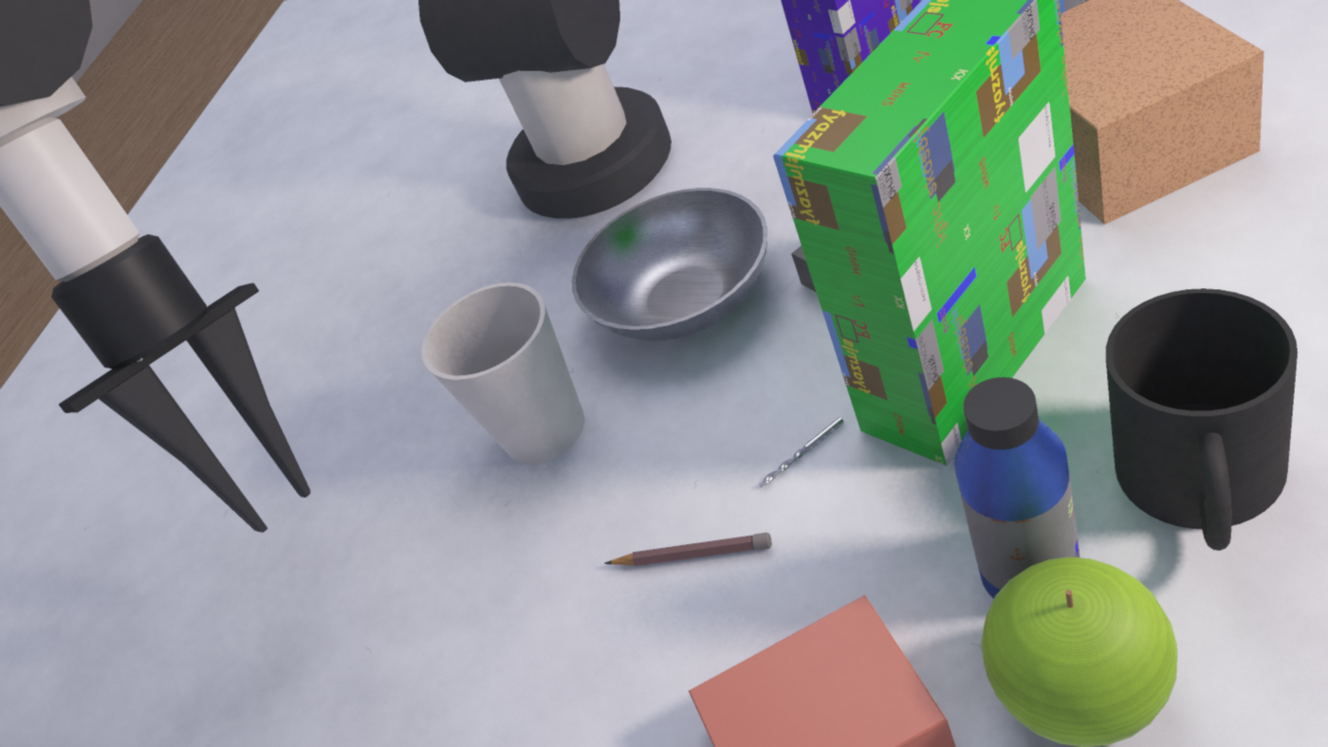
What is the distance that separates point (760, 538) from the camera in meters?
0.63

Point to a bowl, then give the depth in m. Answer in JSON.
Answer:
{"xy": [672, 264], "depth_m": 0.826}

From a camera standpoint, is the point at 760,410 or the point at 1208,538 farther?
the point at 760,410

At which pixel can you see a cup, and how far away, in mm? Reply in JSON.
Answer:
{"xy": [517, 388], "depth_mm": 680}

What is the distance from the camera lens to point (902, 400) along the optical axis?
0.61m

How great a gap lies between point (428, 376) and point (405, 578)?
179 millimetres

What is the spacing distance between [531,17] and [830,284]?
34.3 centimetres

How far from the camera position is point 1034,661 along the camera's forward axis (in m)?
0.47

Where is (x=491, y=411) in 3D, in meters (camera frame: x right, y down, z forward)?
(-0.104, 0.023, 0.693)

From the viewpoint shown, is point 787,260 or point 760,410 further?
point 787,260

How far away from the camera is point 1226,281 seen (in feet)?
2.16

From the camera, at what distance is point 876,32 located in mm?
838

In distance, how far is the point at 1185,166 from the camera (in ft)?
2.32

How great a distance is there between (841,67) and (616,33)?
17.1 centimetres

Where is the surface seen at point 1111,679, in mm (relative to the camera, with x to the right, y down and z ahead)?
(179, 123, 460)

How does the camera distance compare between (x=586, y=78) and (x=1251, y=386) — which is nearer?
(x=1251, y=386)

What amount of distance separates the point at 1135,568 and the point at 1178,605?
0.088 feet

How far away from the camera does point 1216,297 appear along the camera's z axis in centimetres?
54.6

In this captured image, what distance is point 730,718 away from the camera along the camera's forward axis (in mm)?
536
